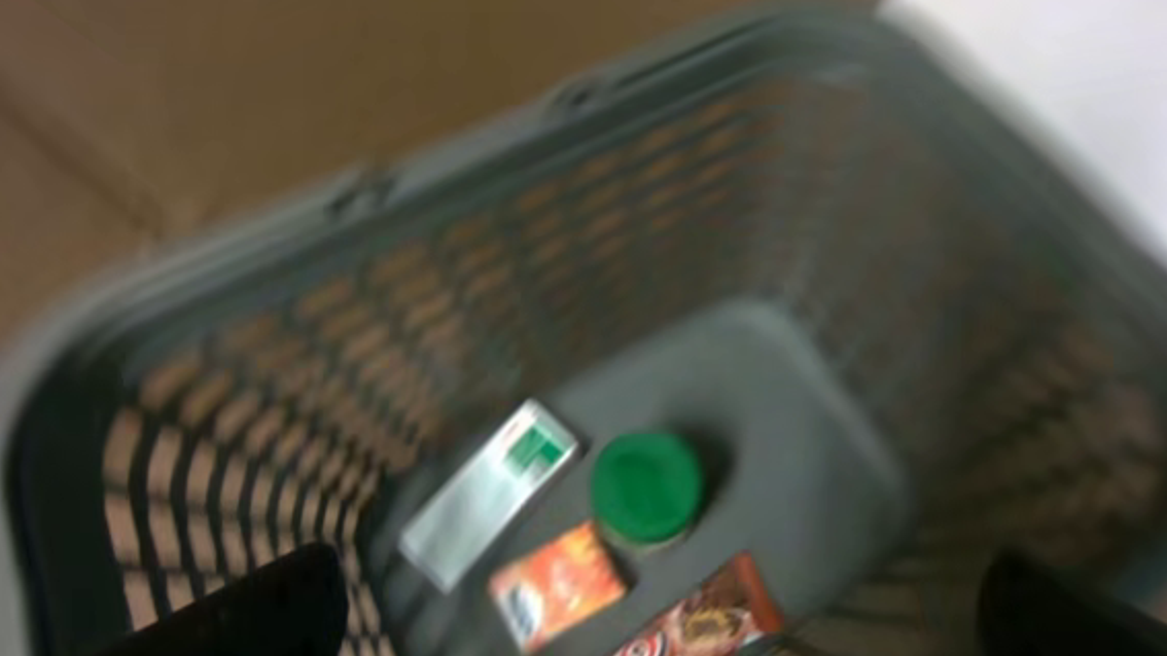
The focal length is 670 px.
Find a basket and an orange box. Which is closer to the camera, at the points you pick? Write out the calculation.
Basket: pixel (750, 251), depth ≈ 48.2 cm
Orange box: pixel (558, 587), depth ≈ 43.7 cm
Depths: 43.7 < 48.2
Closer to the camera: orange box
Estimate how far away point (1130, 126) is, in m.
0.494
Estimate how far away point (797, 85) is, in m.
0.356
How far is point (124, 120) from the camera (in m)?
0.467
